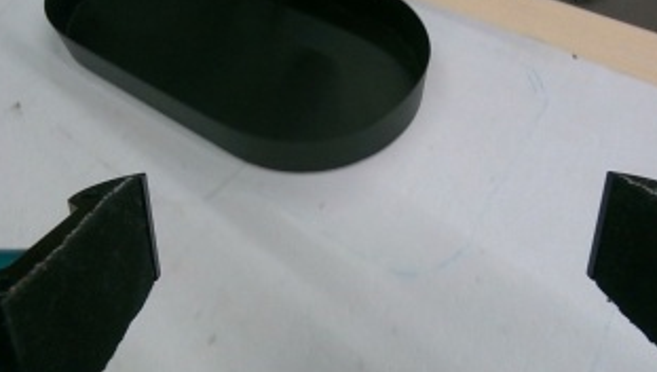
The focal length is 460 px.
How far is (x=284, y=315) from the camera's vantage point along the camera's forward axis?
0.728 feet

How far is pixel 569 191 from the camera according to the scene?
252mm

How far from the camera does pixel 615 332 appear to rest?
211 millimetres

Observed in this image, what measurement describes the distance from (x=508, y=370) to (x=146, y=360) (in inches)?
6.42

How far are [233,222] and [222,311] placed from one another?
0.160 ft

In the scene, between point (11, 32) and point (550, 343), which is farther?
point (11, 32)

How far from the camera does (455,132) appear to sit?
0.278 m

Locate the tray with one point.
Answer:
(351,119)

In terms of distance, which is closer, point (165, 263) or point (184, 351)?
point (184, 351)

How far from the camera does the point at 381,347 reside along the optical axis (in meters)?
0.212

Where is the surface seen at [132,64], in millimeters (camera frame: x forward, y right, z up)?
(324, -141, 87)

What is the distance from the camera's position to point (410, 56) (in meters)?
0.311

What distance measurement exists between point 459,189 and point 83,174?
0.221m

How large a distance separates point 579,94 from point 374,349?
0.207 m

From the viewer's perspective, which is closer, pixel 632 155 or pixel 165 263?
pixel 165 263

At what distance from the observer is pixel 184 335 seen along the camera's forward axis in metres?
0.219

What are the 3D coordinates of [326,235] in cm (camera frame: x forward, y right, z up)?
(24.4, -0.1, -2.6)

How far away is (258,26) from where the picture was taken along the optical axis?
0.339 metres
